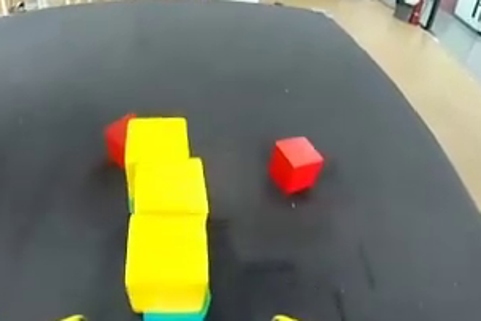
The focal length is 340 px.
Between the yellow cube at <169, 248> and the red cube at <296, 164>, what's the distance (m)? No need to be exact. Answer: 0.15 m
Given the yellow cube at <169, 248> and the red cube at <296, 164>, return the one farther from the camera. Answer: the red cube
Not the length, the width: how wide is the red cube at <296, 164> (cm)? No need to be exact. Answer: 4 cm
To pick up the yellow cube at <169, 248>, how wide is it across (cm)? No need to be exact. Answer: 3 cm
